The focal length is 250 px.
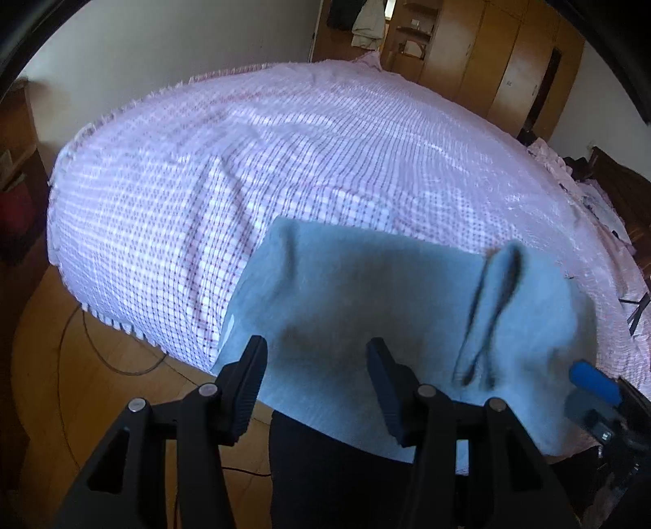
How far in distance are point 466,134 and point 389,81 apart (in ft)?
2.114

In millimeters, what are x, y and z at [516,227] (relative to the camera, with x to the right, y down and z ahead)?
(231, -57, 214)

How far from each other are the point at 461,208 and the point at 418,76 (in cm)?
288.6

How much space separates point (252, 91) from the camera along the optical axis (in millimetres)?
310

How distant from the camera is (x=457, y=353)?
0.515 feet

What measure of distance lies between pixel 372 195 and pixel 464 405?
17.1 cm

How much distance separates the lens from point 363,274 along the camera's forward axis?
176mm

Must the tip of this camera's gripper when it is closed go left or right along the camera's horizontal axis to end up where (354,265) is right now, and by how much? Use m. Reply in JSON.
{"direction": "right", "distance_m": 0.028}

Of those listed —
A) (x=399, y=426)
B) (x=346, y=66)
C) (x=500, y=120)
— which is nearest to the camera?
(x=399, y=426)

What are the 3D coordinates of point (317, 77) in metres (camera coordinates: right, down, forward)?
(0.003, -0.527, 0.504)

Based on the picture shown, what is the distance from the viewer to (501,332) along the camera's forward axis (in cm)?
15.3

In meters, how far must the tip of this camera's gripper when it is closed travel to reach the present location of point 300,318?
0.036

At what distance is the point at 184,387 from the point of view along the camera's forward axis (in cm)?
51.4

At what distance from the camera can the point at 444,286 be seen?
0.576 ft

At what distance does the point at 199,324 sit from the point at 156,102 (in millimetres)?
396

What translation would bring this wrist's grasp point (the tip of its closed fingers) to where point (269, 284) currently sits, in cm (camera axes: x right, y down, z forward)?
(-3.2, -2.9, 3.8)

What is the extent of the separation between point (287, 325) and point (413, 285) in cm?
9.5

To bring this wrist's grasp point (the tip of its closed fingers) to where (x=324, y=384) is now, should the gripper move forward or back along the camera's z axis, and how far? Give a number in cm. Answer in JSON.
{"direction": "forward", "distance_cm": 2.4}

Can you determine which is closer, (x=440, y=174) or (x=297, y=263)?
(x=297, y=263)

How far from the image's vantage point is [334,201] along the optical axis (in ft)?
0.654

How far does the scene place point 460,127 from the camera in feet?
1.633

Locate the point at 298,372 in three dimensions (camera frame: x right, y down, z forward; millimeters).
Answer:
(-12, 64, 156)

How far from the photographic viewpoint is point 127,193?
190 millimetres

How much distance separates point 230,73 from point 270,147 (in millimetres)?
503

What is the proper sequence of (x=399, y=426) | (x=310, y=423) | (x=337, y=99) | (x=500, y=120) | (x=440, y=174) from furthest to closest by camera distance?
(x=500, y=120) > (x=337, y=99) > (x=440, y=174) > (x=310, y=423) > (x=399, y=426)

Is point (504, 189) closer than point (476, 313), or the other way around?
point (476, 313)

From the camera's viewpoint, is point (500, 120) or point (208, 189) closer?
point (208, 189)
